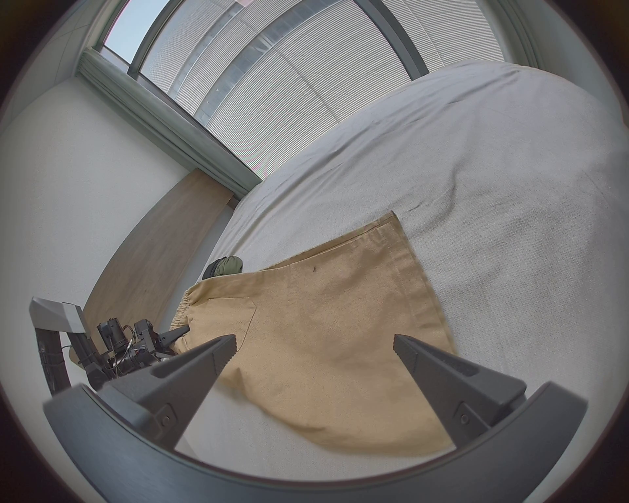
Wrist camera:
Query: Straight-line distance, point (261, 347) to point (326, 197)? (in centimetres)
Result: My estimate is 33 cm.
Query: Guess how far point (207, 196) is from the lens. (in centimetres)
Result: I'd estimate 113 cm.
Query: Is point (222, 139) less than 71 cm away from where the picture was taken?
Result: Nope
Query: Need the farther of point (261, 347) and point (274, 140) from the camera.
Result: The more distant is point (274, 140).
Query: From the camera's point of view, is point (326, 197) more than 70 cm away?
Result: Nope
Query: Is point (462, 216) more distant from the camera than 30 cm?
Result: Nope
